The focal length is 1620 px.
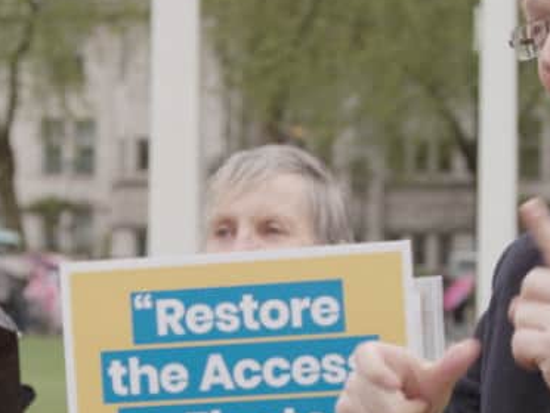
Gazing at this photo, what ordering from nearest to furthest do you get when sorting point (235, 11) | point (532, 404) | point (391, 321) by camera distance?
point (532, 404) → point (391, 321) → point (235, 11)

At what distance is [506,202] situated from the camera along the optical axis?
7.21 metres

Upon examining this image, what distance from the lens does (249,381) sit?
2.85 metres

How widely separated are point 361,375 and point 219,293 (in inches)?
41.3

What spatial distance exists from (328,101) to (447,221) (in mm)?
26617

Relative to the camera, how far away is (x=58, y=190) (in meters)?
59.1

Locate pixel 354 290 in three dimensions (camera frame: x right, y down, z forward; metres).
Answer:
(0.14, 0.15, 2.81)

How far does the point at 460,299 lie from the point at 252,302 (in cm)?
2547

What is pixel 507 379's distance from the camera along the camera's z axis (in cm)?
197

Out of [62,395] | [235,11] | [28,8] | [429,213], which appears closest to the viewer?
[62,395]

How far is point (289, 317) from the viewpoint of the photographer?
2.82m

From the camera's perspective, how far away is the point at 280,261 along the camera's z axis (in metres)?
2.81

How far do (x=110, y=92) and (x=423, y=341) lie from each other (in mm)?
54630

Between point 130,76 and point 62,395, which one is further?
point 130,76

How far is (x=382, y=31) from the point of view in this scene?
24559 millimetres

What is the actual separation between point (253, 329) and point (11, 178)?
99.3 ft

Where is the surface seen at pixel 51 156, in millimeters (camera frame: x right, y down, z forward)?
(-8104, -1817, 58894)

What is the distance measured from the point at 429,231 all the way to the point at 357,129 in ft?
69.2

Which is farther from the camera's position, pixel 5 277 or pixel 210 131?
pixel 210 131

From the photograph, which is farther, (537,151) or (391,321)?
(537,151)

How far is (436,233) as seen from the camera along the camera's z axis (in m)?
53.0

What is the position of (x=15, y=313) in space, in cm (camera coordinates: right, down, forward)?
(-377, 155, 2364)

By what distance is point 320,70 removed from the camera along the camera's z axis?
79.4ft
